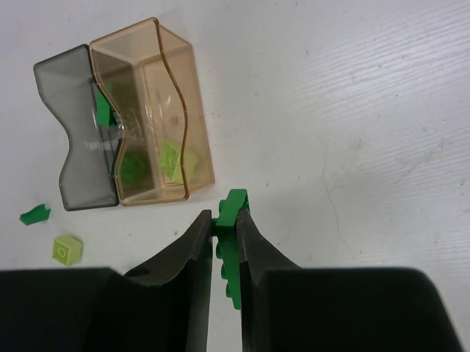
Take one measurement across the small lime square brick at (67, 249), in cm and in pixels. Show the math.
True size ≈ 3.7 cm
Edges: (53, 247), (81, 252)
Apparent size = sqrt((81 - 53)^2 + (252 - 247)^2) = 28 px
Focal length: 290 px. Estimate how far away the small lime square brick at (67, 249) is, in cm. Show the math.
Depth = focal length * true size / apparent size = 290 * 3.7 / 28 = 38.3 cm
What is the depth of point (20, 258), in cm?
46.3
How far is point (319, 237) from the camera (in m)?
0.284
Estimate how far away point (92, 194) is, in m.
0.346
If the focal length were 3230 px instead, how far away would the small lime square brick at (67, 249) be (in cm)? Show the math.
Depth = focal length * true size / apparent size = 3230 * 3.7 / 28 = 426.8 cm
